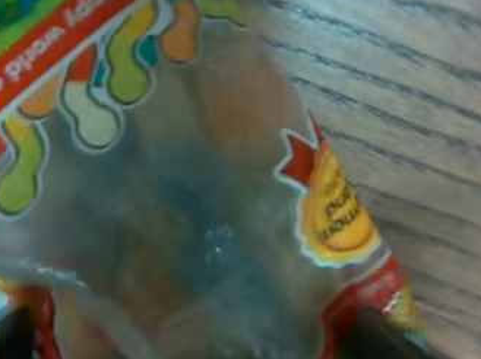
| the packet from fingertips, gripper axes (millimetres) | 19 left; 32 up; 12 forward |
